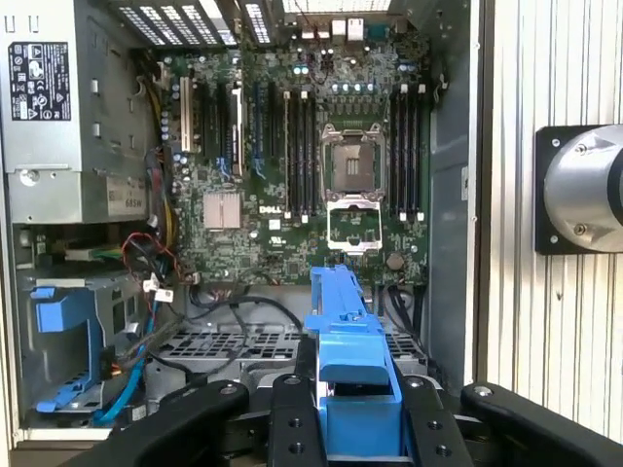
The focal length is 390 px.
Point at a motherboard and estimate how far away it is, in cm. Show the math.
Location: (297, 141)
Endpoints: (170, 156), (427, 156)
Span in the image = 427 − 170 = 257 px
Physical span ≈ 30.9 cm
Depth = focal length × physical span / span in the image = 390 × 30.9 / 257 = 46.9 cm
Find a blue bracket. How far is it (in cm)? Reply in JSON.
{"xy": [362, 425], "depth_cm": 10.3}
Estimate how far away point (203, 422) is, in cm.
9.7
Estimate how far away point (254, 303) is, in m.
0.495
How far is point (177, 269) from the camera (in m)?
0.458
